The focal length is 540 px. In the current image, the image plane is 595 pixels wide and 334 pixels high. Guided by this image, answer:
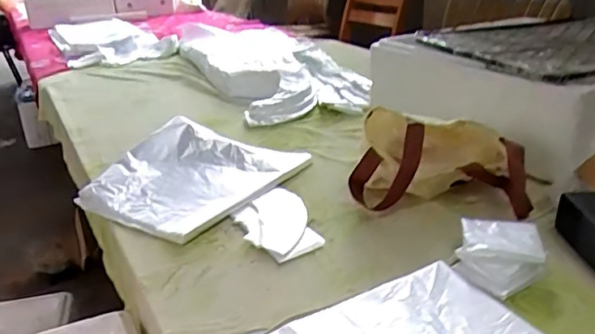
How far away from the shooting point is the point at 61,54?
5.806ft

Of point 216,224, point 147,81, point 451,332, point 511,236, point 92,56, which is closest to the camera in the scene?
point 451,332

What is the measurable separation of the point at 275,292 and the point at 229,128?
1.815 feet

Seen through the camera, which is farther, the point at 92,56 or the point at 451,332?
the point at 92,56

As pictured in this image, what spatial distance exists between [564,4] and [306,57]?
31.74 inches

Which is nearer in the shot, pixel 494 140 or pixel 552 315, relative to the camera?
pixel 552 315

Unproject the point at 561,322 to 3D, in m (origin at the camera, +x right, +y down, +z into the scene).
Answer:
(0.265, 0.156, 0.540)

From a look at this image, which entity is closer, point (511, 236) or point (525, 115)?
point (511, 236)

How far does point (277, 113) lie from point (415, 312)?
66.6 centimetres

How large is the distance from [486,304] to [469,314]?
0.03 m

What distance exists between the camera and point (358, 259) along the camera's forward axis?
25.34 inches

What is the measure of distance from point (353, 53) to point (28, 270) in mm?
1223

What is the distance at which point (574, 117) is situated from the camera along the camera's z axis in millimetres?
732

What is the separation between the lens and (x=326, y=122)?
1.15m

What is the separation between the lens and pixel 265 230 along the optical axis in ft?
2.32

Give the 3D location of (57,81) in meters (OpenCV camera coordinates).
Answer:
(-0.673, -0.240, 1.512)

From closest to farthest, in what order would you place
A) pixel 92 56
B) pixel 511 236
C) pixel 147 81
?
pixel 511 236 < pixel 147 81 < pixel 92 56

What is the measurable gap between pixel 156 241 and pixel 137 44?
138.1 centimetres

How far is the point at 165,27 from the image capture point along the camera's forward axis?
2.55m

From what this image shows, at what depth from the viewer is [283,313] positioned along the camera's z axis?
56.4 cm

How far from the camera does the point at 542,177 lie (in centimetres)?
78.8

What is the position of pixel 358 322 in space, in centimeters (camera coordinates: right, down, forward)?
(6.3, 15.9, 55.0)

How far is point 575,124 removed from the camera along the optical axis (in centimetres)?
73.6
